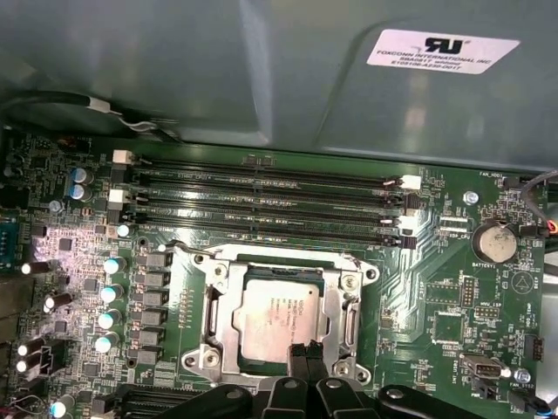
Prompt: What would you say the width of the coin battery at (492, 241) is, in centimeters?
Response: 2cm.

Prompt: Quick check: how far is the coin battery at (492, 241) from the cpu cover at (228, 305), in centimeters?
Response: 14cm.

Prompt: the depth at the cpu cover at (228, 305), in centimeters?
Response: 18cm.

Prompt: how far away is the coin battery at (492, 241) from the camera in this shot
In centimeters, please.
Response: 18cm.

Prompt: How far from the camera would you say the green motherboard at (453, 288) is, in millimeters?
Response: 188mm.

